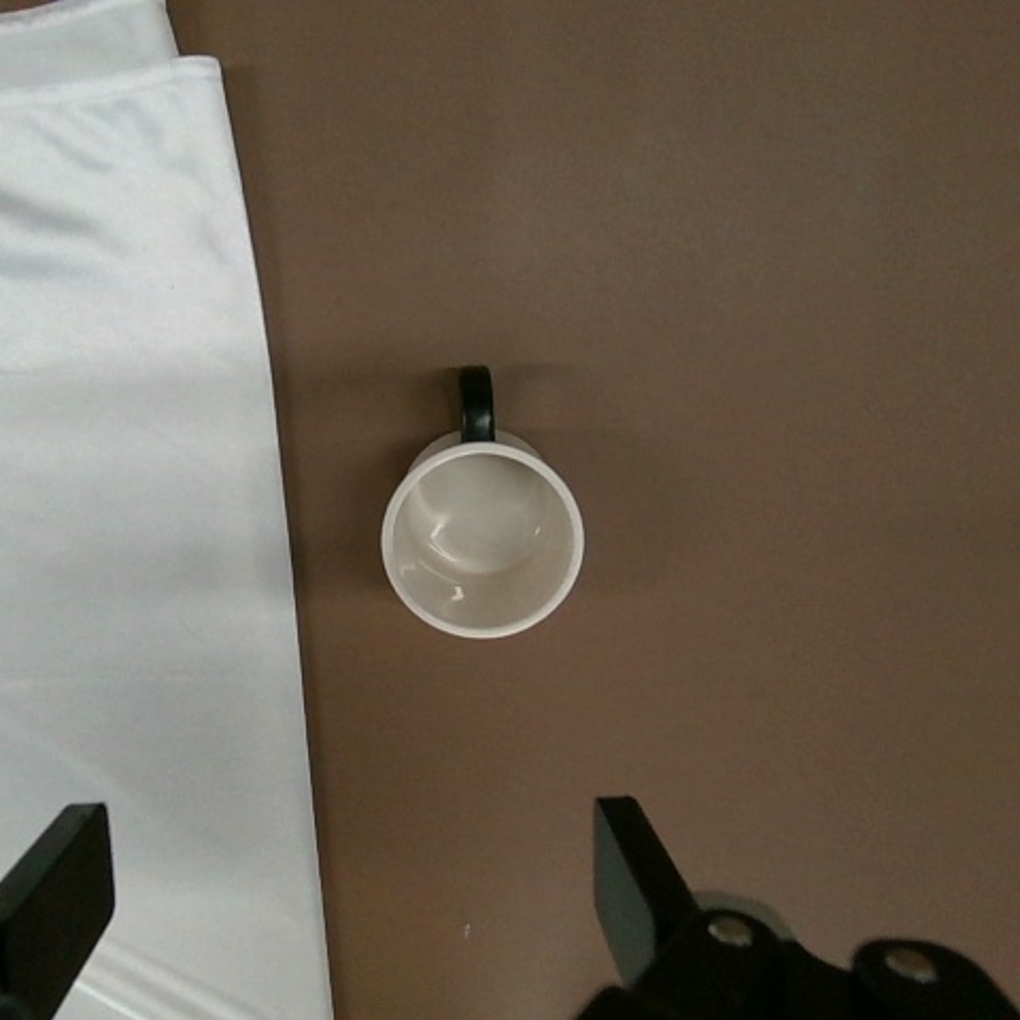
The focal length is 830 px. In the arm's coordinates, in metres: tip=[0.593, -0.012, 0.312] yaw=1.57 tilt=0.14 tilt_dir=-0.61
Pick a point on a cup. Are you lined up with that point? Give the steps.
Cup: at (481, 536)
Spot straight below the gripper: (429, 492)
Gap right in the picture: about 0.030 m
Gap up in the picture: about -0.026 m
Picture right, in the arm's axes = (cos(yaw), sin(yaw)) = (cos(1.57), sin(1.57)) = (0.001, 1.000)
Picture up, in the arm's axes = (-sin(yaw), cos(yaw)) = (-1.000, 0.001)
Move = gap right * picture right + gap up * picture up = 0.030 * (0.001, 1.000) + (-0.026) * (-1.000, 0.001) = (0.026, 0.030) m
Goal = tip + move = (0.593, -0.012) + (0.026, 0.030) = (0.619, 0.018) m
Distance to move = sqrt(0.026^2 + 0.030^2) = 0.040 m
Lined up (within 0.02 m)? 0.040 >= 0.02, so no
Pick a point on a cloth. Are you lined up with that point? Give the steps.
Cloth: at (9, 604)
Spot straight below the gripper: (429, 492)
Gap right in the picture: about -0.256 m
Gap up in the picture: about -0.072 m
Picture right, in the arm's axes = (cos(yaw), sin(yaw)) = (cos(1.57), sin(1.57)) = (0.001, 1.000)
Picture up, in the arm's axes = (-sin(yaw), cos(yaw)) = (-1.000, 0.001)
Move = gap right * picture right + gap up * picture up = -0.256 * (0.001, 1.000) + (-0.072) * (-1.000, 0.001) = (0.072, -0.256) m
Goal = tip + move = (0.593, -0.012) + (0.072, -0.256) = (0.665, -0.268) m
Distance to move = sqrt(0.072^2 + (-0.256)^2) = 0.266 m
Lined up (within 0.02 m)? 0.266 >= 0.02, so no
